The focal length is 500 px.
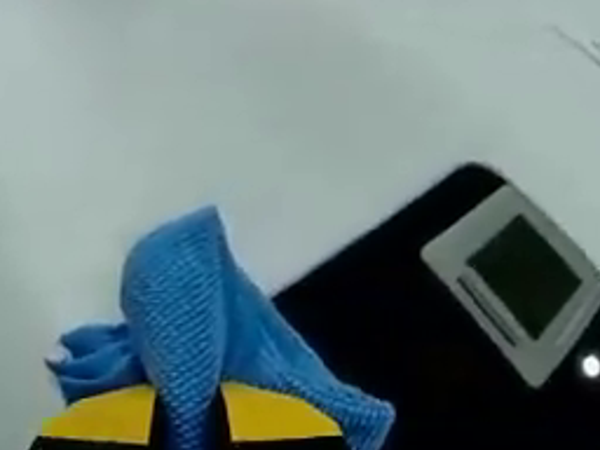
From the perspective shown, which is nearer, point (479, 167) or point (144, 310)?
point (144, 310)

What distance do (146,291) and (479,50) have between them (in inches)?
10.35

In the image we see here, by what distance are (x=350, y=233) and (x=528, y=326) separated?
3.10 inches

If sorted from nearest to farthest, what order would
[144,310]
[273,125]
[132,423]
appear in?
[132,423]
[144,310]
[273,125]

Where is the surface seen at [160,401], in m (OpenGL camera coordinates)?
(-0.029, -0.040, -0.102)

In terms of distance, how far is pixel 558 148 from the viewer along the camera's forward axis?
24.5cm

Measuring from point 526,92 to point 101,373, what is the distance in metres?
0.270

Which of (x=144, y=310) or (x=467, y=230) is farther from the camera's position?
(x=467, y=230)

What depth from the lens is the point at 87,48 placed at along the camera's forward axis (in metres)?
0.225

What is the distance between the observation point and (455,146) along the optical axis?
0.747 ft

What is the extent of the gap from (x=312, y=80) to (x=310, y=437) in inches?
7.29

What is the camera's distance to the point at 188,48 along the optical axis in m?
0.237

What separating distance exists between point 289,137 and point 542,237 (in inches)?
4.72

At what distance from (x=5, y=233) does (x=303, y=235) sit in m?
0.109

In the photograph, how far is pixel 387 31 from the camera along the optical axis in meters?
0.281

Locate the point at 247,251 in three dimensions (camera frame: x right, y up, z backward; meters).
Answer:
(-0.018, -0.009, -0.171)

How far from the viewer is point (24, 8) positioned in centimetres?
24.1

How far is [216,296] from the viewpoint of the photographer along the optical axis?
0.408 ft

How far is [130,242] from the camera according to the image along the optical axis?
0.164 metres

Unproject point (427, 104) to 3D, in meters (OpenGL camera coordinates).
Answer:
(0.067, 0.059, -0.243)

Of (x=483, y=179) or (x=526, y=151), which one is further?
(x=526, y=151)

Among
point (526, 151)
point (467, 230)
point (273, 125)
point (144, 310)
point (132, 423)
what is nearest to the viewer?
point (132, 423)

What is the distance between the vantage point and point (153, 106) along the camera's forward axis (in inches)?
8.12
